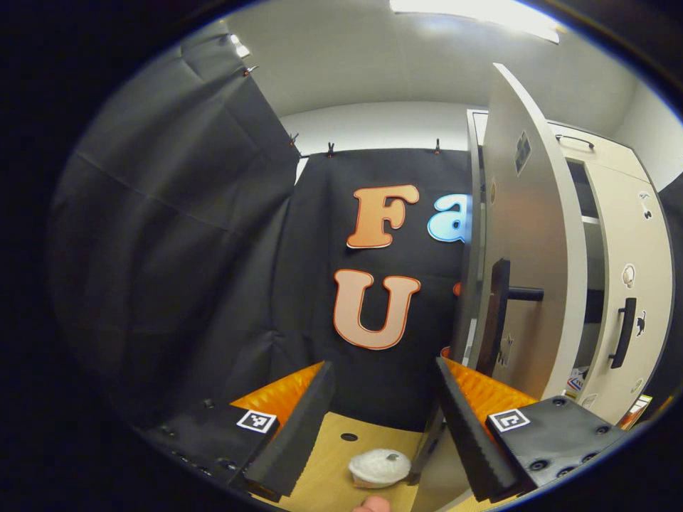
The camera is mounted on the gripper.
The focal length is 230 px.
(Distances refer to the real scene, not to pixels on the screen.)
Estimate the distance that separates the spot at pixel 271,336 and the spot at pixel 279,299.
It's about 0.171 meters.
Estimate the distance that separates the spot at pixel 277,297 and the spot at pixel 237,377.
It's about 0.389 meters.
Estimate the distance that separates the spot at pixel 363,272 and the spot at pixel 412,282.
It's about 0.182 meters.
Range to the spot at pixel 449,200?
0.766 meters.
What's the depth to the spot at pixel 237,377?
Roughly 0.646 meters from the viewpoint.
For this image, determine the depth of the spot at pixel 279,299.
Roughly 0.856 meters from the viewpoint.
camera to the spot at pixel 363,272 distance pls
0.826 meters, roughly.
